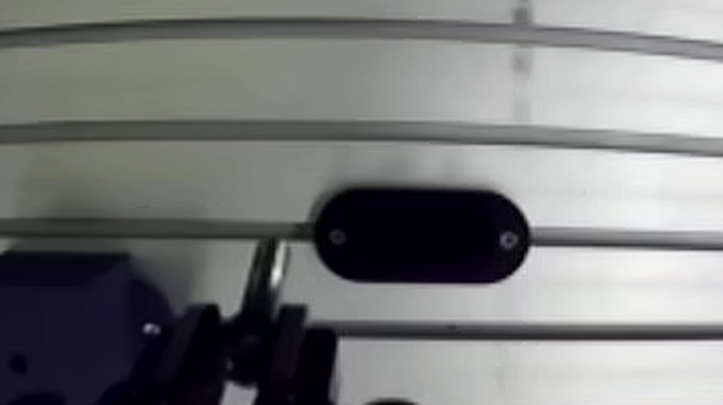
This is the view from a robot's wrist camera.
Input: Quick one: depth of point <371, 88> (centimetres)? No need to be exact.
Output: 37 cm
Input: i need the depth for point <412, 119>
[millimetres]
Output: 375 mm
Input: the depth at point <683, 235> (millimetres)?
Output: 389 mm
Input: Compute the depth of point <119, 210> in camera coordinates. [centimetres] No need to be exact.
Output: 39 cm
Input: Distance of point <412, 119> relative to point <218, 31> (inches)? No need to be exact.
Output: 4 in
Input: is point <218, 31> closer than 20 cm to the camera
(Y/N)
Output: N
